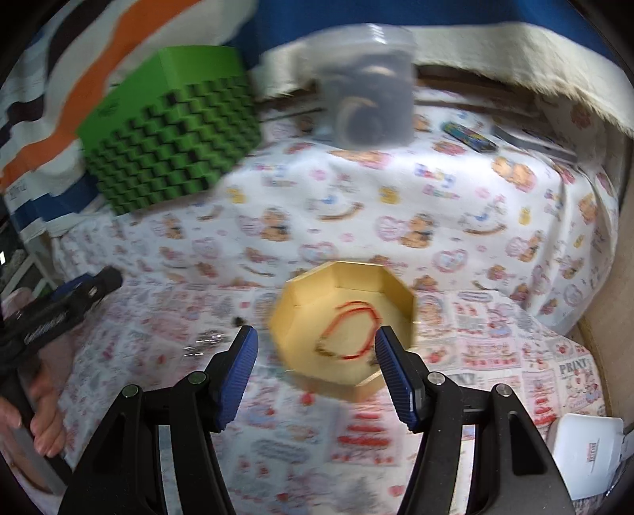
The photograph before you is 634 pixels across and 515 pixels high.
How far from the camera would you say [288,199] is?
0.20 m

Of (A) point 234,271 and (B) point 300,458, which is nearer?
(B) point 300,458

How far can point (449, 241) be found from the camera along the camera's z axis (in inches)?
7.82

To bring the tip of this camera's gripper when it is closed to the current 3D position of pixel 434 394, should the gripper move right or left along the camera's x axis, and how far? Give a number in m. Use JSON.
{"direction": "right", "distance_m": 0.039}

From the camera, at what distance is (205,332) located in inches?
9.69

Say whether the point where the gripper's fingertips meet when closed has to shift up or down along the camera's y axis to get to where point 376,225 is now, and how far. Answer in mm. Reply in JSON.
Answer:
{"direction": "up", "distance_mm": 73}

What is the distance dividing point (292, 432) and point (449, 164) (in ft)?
0.77

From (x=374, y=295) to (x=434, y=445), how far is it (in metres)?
0.20

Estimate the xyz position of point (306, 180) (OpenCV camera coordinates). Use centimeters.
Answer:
(-0.9, -6.9, 18.6)

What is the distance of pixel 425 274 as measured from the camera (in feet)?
0.76

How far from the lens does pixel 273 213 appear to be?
21.3 cm

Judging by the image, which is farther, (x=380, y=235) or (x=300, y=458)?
(x=380, y=235)

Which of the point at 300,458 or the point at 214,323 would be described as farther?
the point at 214,323

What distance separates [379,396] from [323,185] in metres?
0.17

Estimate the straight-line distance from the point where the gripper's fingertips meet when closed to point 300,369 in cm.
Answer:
8.6

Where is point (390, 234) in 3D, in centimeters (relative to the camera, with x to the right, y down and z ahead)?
(6.5, -2.9, 20.8)

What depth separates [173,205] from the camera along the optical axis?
0.22 meters

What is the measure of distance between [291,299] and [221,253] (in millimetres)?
102

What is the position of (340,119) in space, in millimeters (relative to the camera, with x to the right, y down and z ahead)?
(18, -118, 168)

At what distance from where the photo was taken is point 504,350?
6.61 inches

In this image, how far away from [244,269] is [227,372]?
0.689ft

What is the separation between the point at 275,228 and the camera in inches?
8.82

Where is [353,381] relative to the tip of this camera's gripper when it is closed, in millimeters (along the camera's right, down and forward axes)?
(28, 56, 52)

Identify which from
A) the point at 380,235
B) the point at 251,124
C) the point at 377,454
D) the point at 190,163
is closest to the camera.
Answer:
the point at 377,454

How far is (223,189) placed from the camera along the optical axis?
0.661ft

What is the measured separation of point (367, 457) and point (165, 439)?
0.567 ft

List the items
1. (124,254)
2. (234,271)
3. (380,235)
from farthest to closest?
(124,254)
(234,271)
(380,235)
